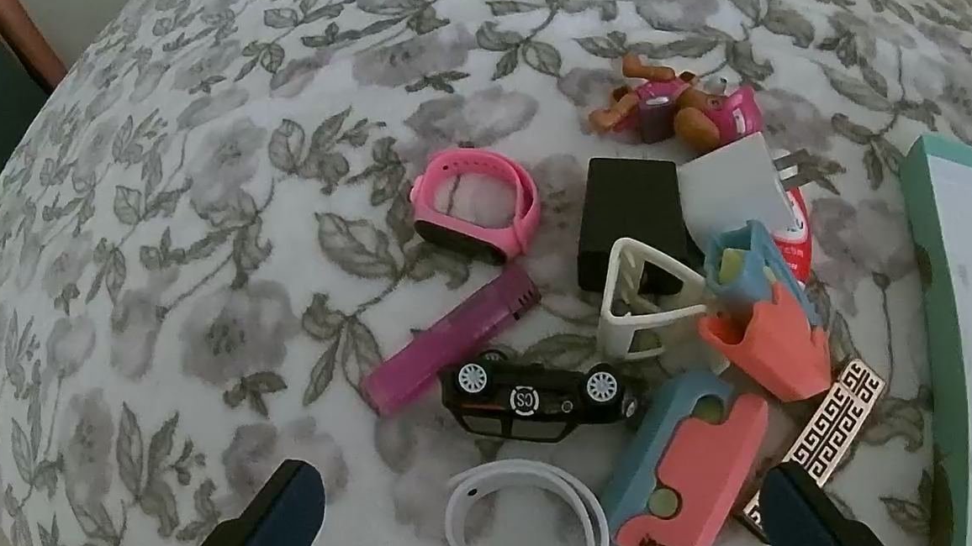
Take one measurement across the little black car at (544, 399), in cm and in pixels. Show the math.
Physical size ≈ 6.9 cm
Endpoints: (440, 391), (643, 407)
Apparent size = sqrt((643 - 440)^2 + (407 - 391)^2) = 204 px
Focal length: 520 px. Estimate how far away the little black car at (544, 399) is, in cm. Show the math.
Depth = focal length * physical size / apparent size = 520 * 6.9 / 204 = 17.6 cm
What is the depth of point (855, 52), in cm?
25.1
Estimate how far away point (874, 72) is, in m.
0.25
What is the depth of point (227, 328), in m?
0.22
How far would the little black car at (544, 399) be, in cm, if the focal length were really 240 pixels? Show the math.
Depth = focal length * physical size / apparent size = 240 * 6.9 / 204 = 8.1 cm
